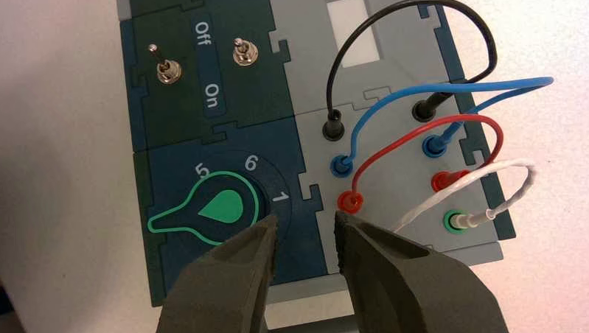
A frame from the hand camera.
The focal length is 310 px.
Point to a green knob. column 217, row 208
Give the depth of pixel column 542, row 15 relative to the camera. 29.2 cm
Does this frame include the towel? no
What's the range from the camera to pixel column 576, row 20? 29.0 cm
